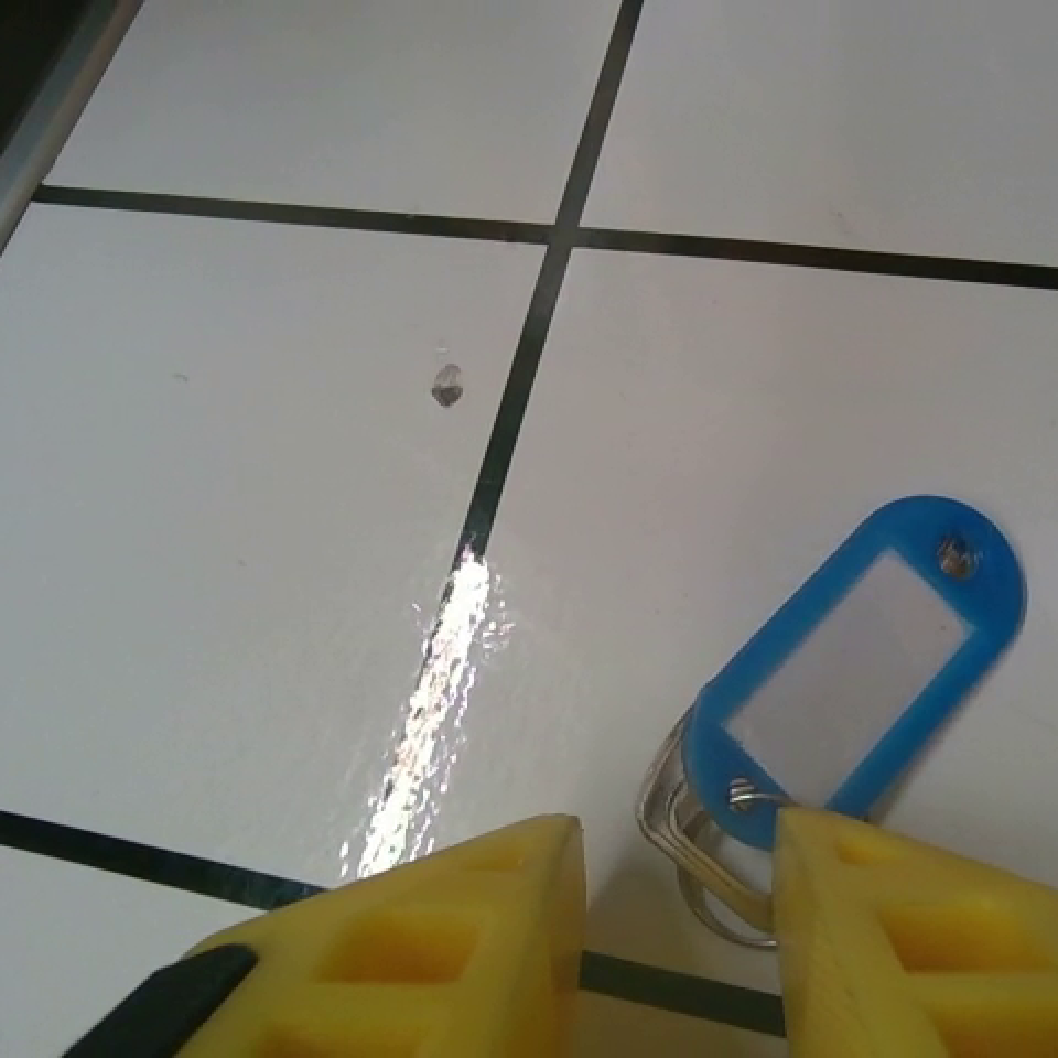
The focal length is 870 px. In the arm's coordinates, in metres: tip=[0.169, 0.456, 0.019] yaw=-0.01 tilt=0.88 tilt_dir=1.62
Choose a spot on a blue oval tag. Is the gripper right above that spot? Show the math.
Blue oval tag: at (860, 662)
Spot straight below the gripper: (685, 863)
Error right in the image ≈ 0.022 m
Error up in the image ≈ 0.022 m
Image right, in the arm's axes = (cos(yaw), sin(yaw)) = (cos(-0.01), sin(-0.01)) = (1.000, -0.010)
Image up, in the arm's axes = (-sin(yaw), cos(yaw)) = (0.010, 1.000)
Move = error right × image right + error up × image up = 0.022 × (1.000, -0.010) + 0.022 × (0.010, 1.000) = (0.022, 0.022) m
Target = tip + move = (0.169, 0.456) + (0.022, 0.022) = (0.191, 0.478) m
Length of the move = √(0.022² + 0.022²) = 0.031 m
Lined up (within 0.02 m)? 0.031 ≥ 0.02, so no
